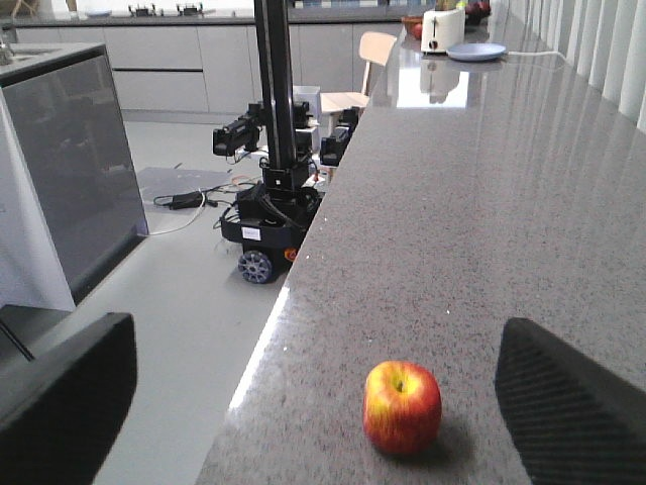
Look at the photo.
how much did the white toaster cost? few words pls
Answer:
Can't tell from a photo.
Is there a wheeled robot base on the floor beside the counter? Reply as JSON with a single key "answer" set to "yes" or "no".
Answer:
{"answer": "yes"}
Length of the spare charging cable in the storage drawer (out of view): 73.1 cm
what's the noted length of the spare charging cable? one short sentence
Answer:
The spare charging cable is 73.1 cm long.
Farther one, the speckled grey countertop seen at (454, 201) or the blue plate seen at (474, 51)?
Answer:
the blue plate
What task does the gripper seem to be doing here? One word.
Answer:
Grasping
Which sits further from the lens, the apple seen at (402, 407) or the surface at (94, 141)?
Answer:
the surface at (94, 141)
